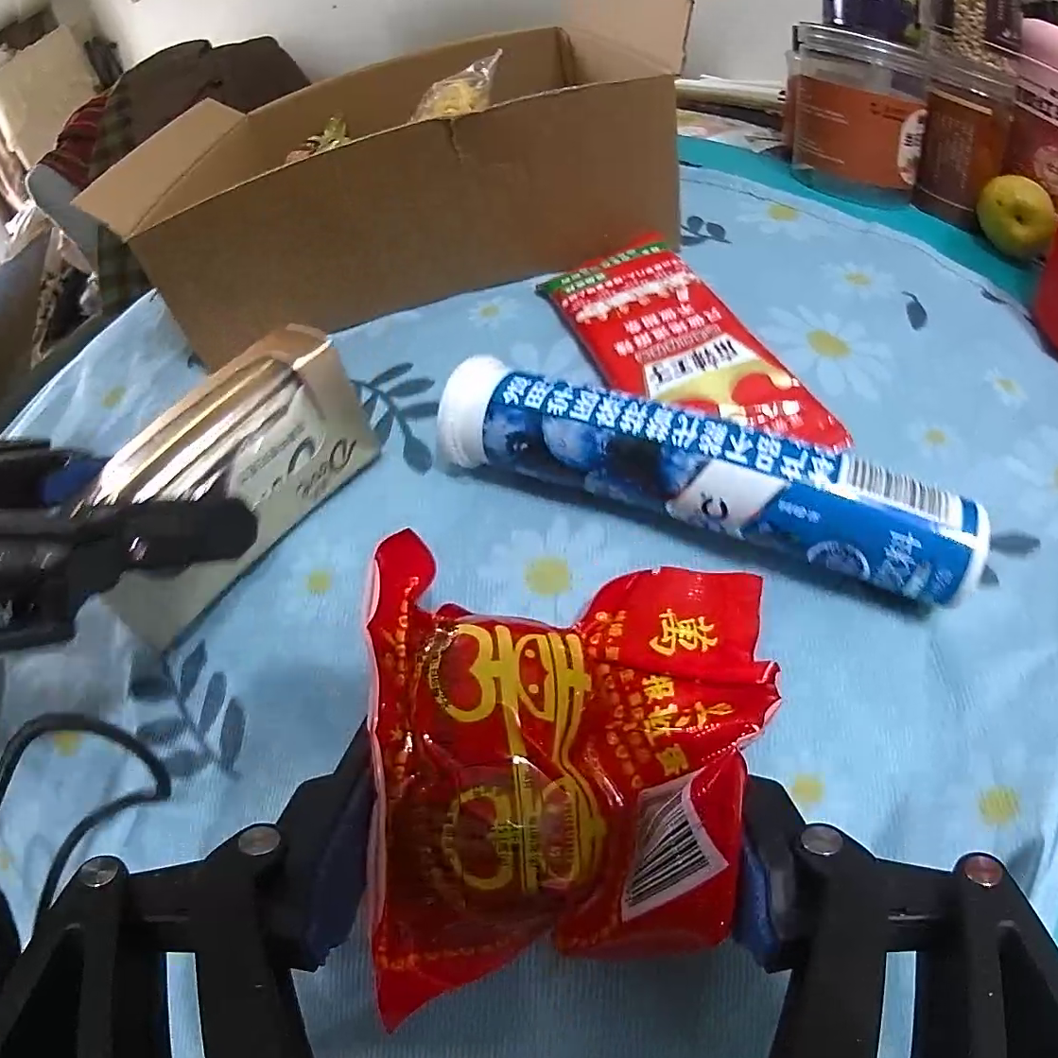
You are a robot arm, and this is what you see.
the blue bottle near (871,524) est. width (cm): 2.7
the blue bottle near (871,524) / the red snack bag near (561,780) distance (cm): 9.0
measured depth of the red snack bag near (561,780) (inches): 3.7
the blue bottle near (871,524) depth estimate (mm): 119
